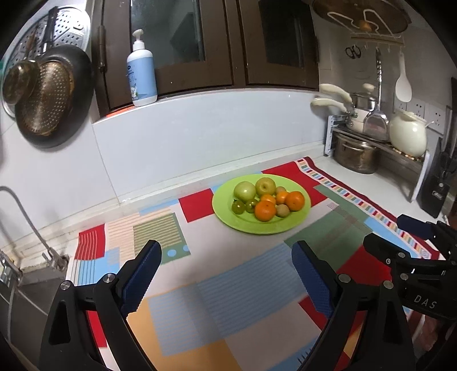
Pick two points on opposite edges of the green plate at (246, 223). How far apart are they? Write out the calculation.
Actual size ≈ 21.5 cm
Opposite edges: (212, 204), (310, 204)
Size in pixels = 310 − 212 = 98 px
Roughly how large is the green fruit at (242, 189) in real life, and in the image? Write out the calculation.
Actual size ≈ 4.6 cm
Opposite edges: (236, 185), (254, 197)
Size in pixels = √((254 − 236)² + (197 − 185)²) = 22 px
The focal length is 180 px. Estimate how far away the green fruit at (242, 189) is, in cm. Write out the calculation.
Distance = focal length × actual size / size in pixels = 180 × 4.6 / 22 = 37.6 cm
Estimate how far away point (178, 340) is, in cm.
16.4
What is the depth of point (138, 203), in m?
0.385
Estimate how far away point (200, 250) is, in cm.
30.0
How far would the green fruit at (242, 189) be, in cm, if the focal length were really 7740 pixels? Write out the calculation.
Distance = focal length × actual size / size in pixels = 7740 × 4.6 / 22 = 1618.4 cm
